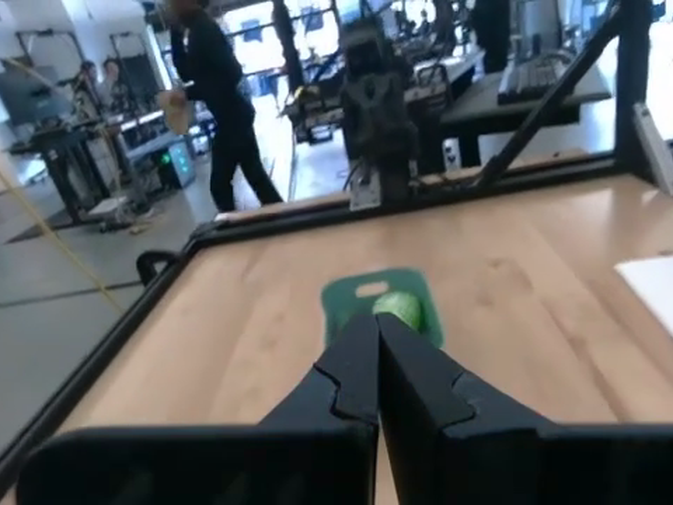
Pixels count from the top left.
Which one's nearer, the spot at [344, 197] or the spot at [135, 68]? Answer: The spot at [344, 197]
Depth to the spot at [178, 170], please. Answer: 185.4 inches
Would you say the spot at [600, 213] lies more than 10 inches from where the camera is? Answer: Yep
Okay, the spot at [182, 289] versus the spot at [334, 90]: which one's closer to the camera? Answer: The spot at [334, 90]
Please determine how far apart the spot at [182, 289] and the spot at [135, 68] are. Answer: 182.9 inches
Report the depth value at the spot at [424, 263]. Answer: 23.1 inches
